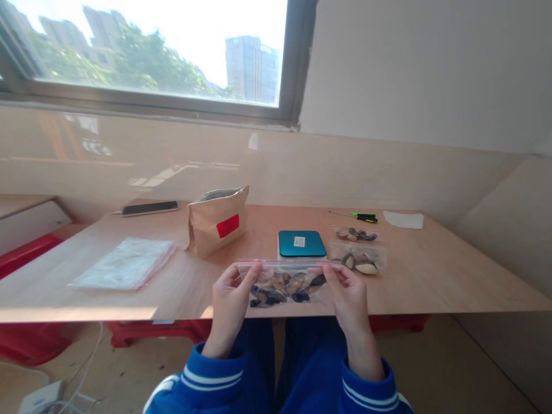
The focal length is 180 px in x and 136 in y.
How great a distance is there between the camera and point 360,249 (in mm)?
505

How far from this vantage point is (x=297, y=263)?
30.2 centimetres

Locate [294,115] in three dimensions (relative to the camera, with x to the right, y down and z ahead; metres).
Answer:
(0.059, -0.371, 0.560)

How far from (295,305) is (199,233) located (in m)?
0.295

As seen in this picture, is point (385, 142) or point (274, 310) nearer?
point (274, 310)

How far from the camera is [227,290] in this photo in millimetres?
260

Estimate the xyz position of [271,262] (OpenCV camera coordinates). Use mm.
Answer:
(-6, 120, 297)

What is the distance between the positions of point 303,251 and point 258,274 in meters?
0.233

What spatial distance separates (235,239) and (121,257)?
10.28 inches

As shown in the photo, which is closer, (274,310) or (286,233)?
(274,310)

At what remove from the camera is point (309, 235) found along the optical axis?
559 millimetres

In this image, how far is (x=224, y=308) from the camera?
0.246 meters

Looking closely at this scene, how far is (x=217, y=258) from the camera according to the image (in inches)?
19.39

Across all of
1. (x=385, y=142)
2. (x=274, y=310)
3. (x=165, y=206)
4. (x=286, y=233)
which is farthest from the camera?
(x=165, y=206)

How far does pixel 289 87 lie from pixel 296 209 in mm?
528

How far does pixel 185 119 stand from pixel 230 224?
1.484ft

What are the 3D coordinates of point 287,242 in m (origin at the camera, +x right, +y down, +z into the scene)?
(0.035, 0.136, 0.519)

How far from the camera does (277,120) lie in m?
0.576

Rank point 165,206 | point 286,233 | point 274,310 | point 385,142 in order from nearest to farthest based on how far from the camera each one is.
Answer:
point 274,310 → point 286,233 → point 385,142 → point 165,206

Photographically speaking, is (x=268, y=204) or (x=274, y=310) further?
(x=268, y=204)

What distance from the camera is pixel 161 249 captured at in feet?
1.651

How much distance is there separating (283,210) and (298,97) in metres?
0.496

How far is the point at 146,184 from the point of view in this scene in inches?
98.85
